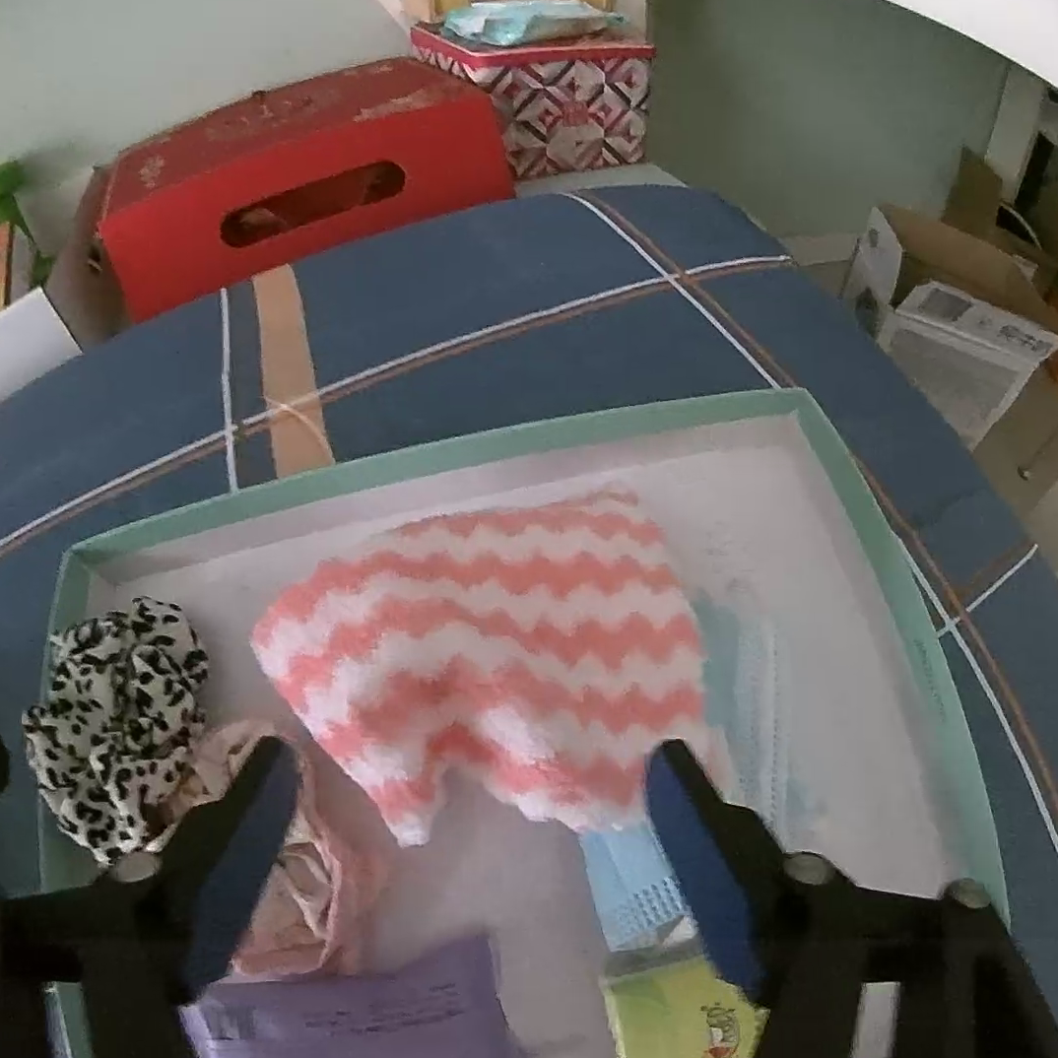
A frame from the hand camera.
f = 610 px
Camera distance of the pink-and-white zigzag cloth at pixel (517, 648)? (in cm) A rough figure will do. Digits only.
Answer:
14
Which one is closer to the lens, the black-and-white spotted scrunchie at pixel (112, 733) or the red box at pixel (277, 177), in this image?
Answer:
black-and-white spotted scrunchie
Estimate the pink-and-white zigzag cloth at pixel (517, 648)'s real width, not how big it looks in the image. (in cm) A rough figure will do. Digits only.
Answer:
10
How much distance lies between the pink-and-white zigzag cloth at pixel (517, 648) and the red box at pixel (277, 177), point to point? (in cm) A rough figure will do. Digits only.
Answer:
43
